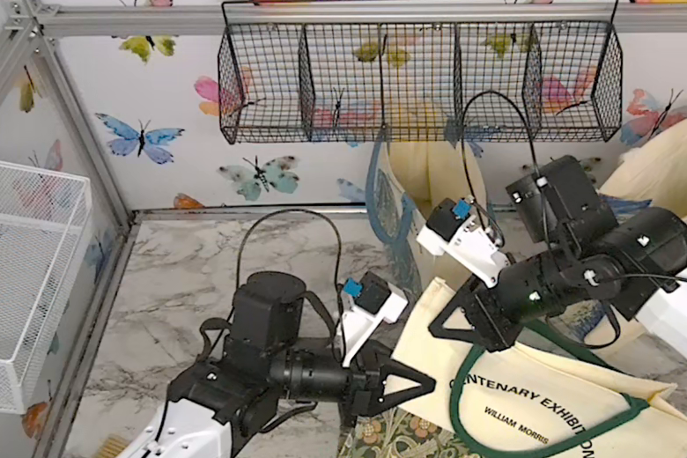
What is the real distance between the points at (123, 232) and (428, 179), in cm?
58.7
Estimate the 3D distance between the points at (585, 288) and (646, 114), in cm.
69.3
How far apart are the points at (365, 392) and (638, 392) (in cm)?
32.0
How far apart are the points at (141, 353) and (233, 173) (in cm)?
36.7
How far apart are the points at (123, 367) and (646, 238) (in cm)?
83.0
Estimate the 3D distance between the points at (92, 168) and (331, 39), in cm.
49.8
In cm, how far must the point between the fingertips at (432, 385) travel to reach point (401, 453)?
8.2
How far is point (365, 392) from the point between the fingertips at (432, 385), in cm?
9.5
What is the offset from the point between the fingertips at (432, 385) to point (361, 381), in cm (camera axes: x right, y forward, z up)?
-7.2, -7.2, 1.5
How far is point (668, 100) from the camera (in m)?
1.101
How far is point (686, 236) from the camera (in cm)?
52.4
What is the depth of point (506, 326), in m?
0.636
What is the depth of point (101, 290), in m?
1.192
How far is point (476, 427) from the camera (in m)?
0.748
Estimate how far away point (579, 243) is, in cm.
55.9
